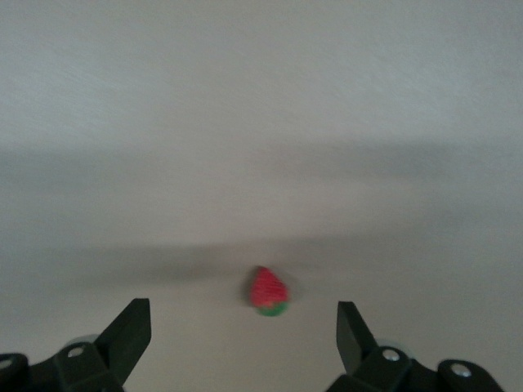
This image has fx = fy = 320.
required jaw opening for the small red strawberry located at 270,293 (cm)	3.3
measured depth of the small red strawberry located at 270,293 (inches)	9.9
